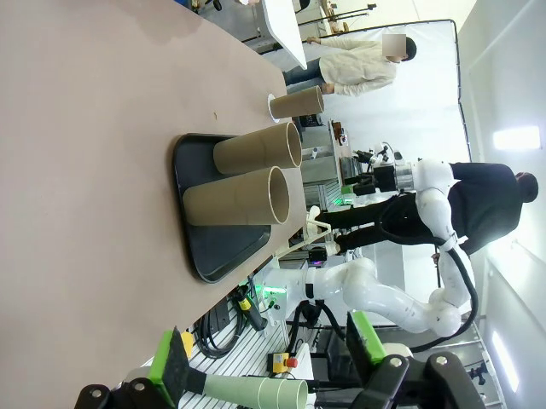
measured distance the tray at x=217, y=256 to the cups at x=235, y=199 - 18.1 centimeters
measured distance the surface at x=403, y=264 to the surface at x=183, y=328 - 259.7 centimeters
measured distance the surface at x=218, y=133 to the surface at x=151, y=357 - 44.0 centimeters
